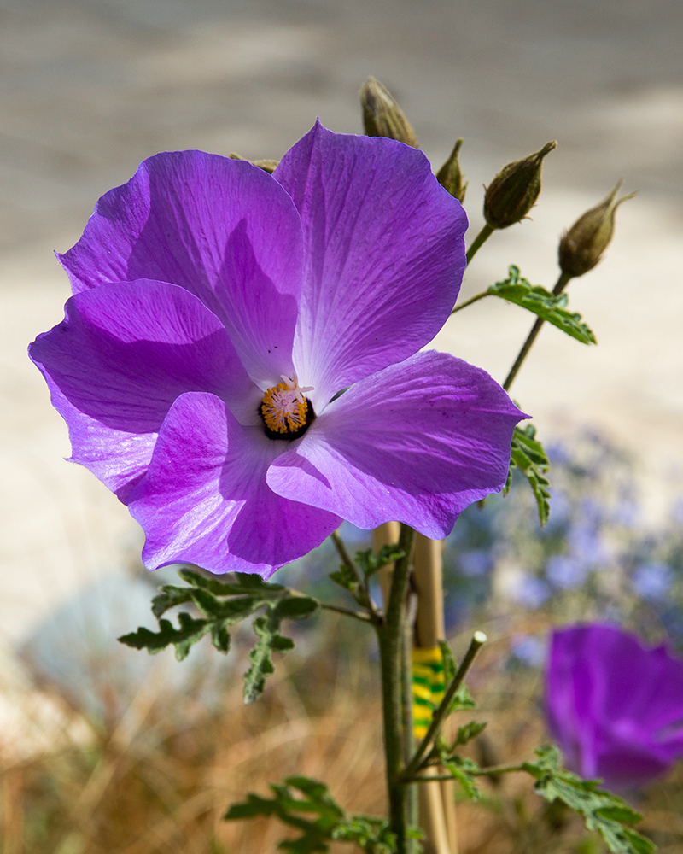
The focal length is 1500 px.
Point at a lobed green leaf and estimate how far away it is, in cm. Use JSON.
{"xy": [541, 304], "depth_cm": 31.9}
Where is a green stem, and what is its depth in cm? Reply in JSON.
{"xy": [444, 705], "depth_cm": 34.3}
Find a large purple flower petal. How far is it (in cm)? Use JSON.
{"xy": [369, 256], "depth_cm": 29.7}
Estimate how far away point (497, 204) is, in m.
0.327
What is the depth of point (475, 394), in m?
0.286
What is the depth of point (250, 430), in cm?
31.1
